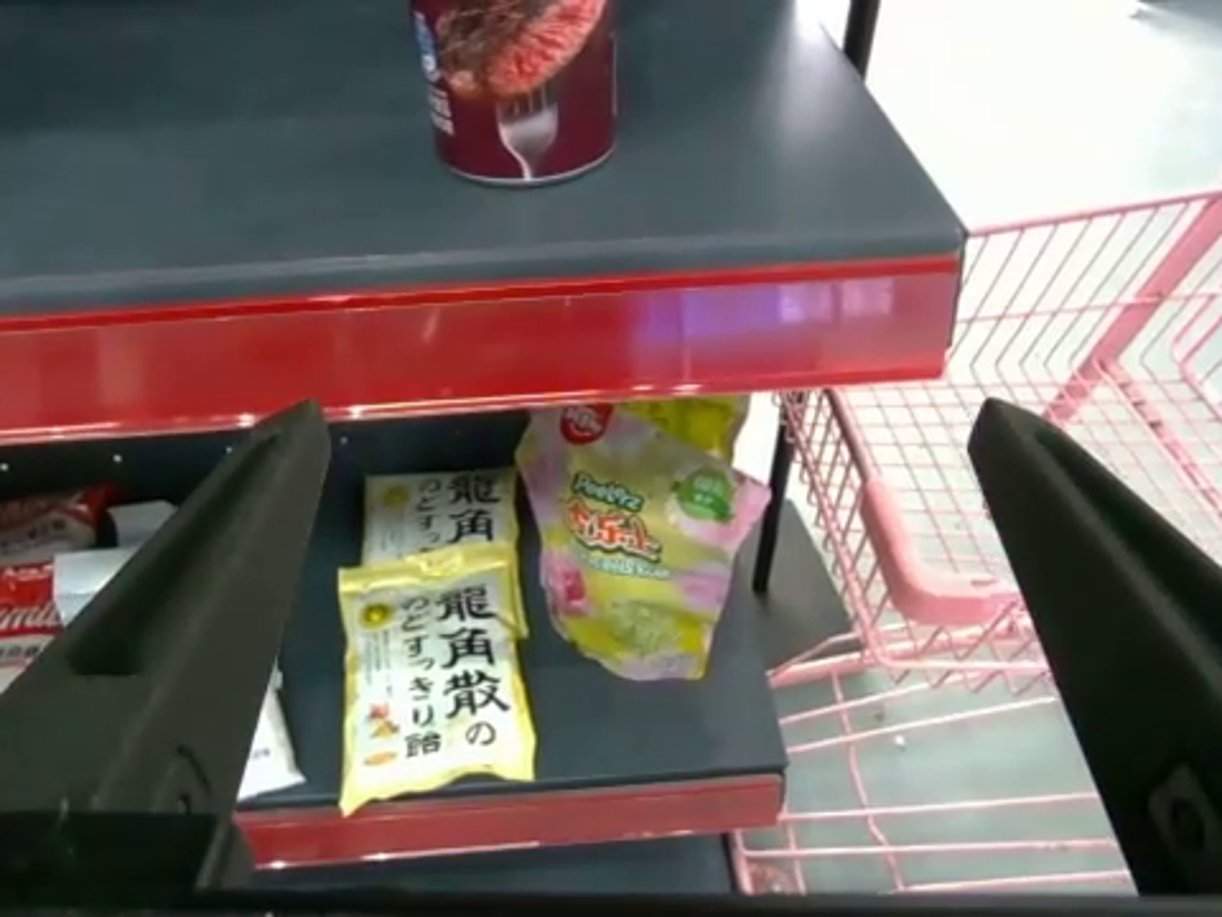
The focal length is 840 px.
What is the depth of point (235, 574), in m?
0.094
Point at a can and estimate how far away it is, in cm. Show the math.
Pixel: (518, 54)
Edges: (428, 92), (614, 92)
Size in the image = 614 - 428 = 186 px
Actual size ≈ 6.5 cm
Depth = focal length * actual size / size in the image = 840 * 6.5 / 186 = 29.4 cm
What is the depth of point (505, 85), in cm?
27.5
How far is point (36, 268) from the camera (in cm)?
27.7
